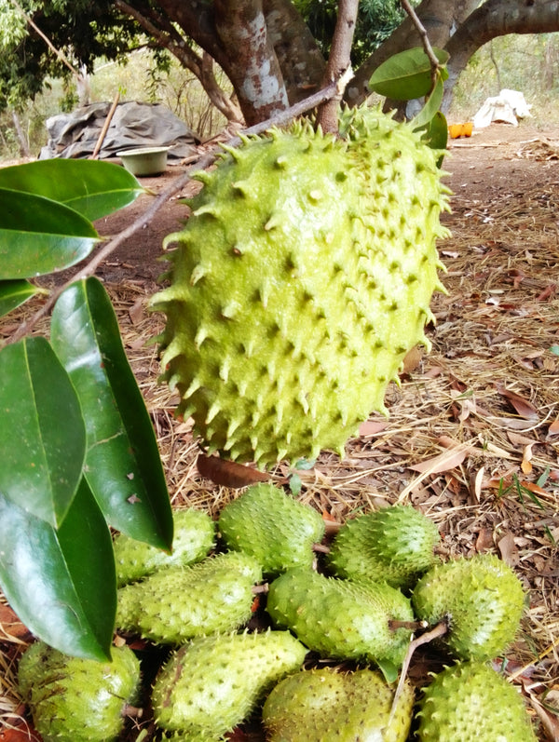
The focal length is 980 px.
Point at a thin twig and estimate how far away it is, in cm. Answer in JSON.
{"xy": [174, 190], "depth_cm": 51.3}
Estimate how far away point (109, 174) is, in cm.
52.3
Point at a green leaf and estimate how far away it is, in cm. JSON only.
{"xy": [113, 416], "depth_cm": 49.7}
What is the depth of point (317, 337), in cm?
57.4
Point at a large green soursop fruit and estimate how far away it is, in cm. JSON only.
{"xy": [300, 285], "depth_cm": 55.8}
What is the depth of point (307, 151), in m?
0.562
